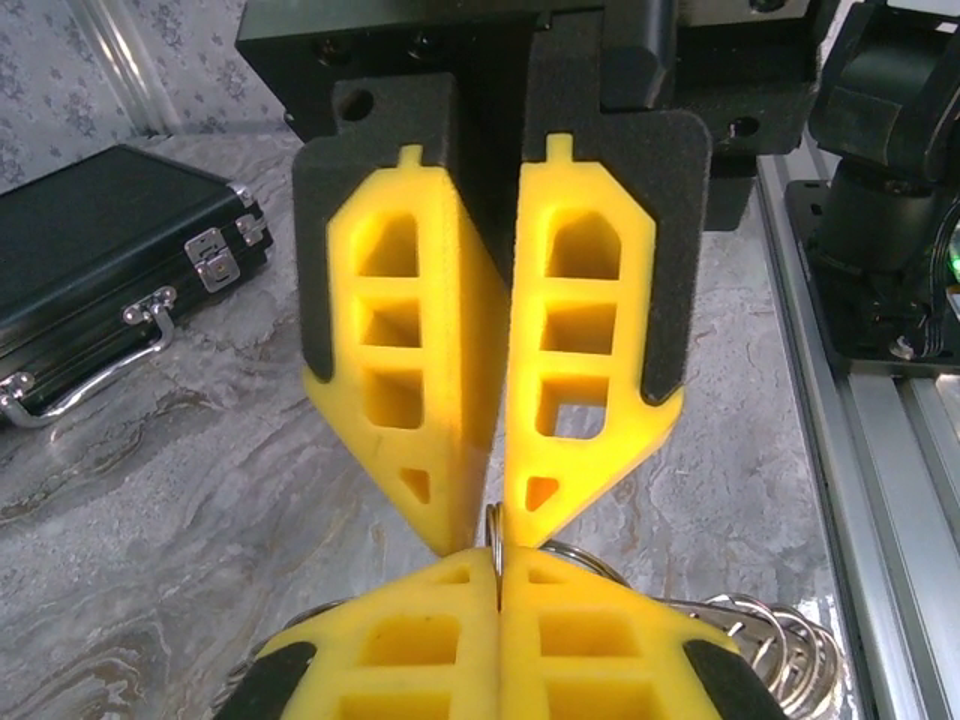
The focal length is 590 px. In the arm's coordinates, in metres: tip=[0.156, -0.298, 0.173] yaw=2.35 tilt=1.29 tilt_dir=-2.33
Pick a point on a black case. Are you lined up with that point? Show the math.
Black case: pixel (125, 225)
Spot straight below the gripper: below the image
Gap right in the image ≈ -0.259 m
Gap up in the image ≈ 0.306 m
Image right, in the arm's axes = (cos(yaw), sin(yaw)) = (cos(2.35), sin(2.35)) = (-0.703, 0.711)
Image up, in the arm's axes = (-sin(yaw), cos(yaw)) = (-0.711, -0.703)
Move = gap right × image right + gap up × image up = -0.259 × (-0.703, 0.711) + 0.306 × (-0.711, -0.703) = (-0.035, -0.399) m
Target = tip + move = (0.156, -0.298) + (-0.035, -0.399) = (0.121, -0.697) m
Distance to move = √((-0.035)² + (-0.399)²) = 0.401 m
Lined up (within 0.02 m)? 0.401 ≥ 0.02, so no
